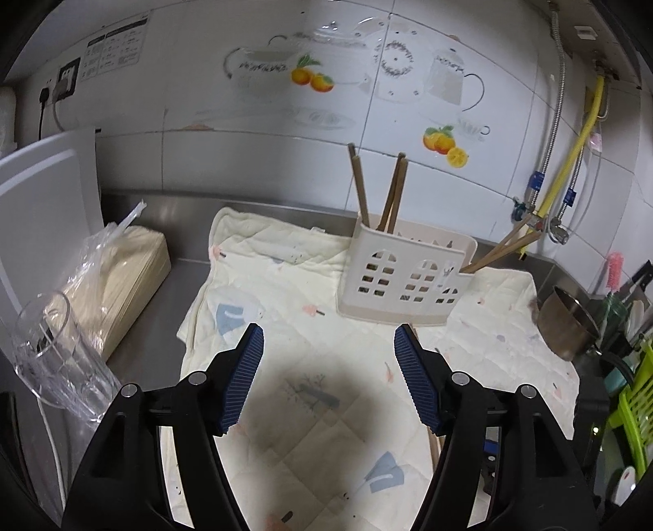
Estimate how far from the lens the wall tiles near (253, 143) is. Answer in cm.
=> around 34.2 centimeters
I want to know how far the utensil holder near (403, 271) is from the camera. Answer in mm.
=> around 316 millimeters
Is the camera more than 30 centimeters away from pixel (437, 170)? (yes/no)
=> yes
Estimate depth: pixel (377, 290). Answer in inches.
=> around 13.2 inches
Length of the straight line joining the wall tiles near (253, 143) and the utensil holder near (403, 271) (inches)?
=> around 11.4 inches
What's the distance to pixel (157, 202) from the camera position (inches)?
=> around 13.6 inches
